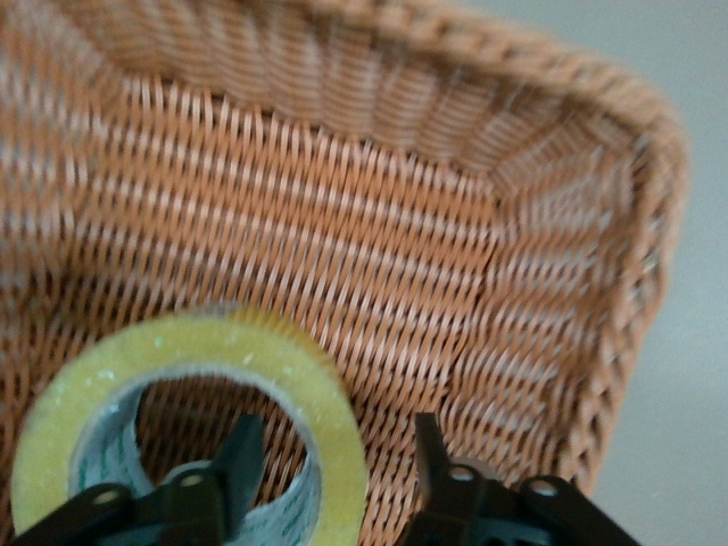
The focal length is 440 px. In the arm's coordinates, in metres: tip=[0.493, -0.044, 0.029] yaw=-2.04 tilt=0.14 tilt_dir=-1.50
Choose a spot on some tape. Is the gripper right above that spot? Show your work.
Tape: at (331, 398)
Spot straight below the gripper: (337, 435)
Offset right in the picture ≈ -0.004 m
Offset up in the picture ≈ 0.021 m
Picture right, in the arm's axes = (cos(yaw), sin(yaw)) = (cos(-2.04), sin(-2.04)) = (-0.452, -0.892)
Picture up, in the arm's axes = (-sin(yaw), cos(yaw)) = (0.892, -0.452)
Move = offset right × picture right + offset up × picture up = -0.004 × (-0.452, -0.892) + 0.021 × (0.892, -0.452) = (0.021, -0.006) m
New position = tip + move = (0.493, -0.044) + (0.021, -0.006) = (0.514, -0.050) m
Distance to move = √(0.021² + (-0.006)²) = 0.022 m
Lined up (within 0.02 m)? 0.022 ≥ 0.02, so no
